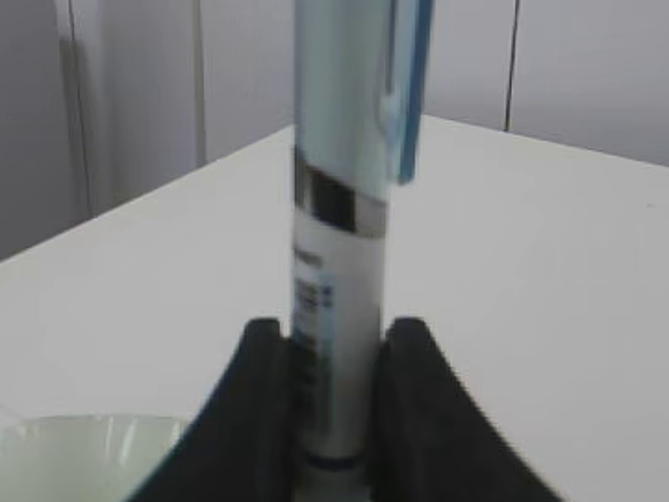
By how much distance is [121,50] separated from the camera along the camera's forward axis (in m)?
1.356

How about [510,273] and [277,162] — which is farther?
[277,162]

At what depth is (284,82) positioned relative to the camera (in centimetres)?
115.9

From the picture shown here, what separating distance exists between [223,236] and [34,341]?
19.2cm

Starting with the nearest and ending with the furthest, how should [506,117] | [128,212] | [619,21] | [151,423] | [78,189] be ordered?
1. [151,423]
2. [128,212]
3. [619,21]
4. [506,117]
5. [78,189]

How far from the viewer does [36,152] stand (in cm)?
130.7

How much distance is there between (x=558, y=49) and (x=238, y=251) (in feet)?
1.463

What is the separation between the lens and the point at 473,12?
100.7 cm

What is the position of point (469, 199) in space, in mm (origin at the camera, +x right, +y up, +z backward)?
(125, 48, -842)

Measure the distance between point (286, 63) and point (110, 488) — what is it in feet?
2.522

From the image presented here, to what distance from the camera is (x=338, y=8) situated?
0.297 ft

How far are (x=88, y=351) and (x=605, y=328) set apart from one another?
0.357m

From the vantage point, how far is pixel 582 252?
0.747 metres

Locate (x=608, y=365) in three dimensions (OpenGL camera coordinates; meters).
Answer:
(0.179, -0.074, -0.608)

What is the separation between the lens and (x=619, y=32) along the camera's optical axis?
92.8 centimetres

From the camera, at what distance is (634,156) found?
38.32 inches

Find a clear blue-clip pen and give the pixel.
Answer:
(345, 115)

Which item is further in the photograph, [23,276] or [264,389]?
[23,276]
